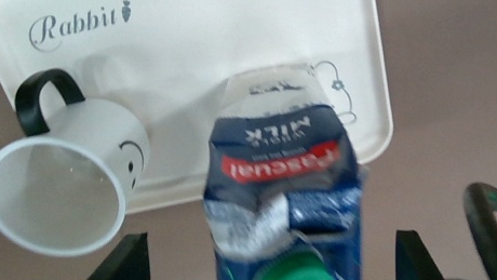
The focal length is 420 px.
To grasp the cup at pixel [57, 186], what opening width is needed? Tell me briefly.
The cup at pixel [57, 186] is approximately 85 mm in width.
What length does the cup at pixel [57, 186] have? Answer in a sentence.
The maximum extent of the cup at pixel [57, 186] is roughly 120 mm.
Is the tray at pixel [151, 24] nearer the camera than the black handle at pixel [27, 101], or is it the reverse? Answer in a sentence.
Measured from the camera, the closer of the tray at pixel [151, 24] and the black handle at pixel [27, 101] is the black handle.
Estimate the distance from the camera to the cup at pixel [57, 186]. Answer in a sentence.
The z-distance from the camera to the cup at pixel [57, 186] is 339 mm.
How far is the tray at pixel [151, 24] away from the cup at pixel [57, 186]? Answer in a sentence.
The distance of the tray at pixel [151, 24] from the cup at pixel [57, 186] is about 154 mm.
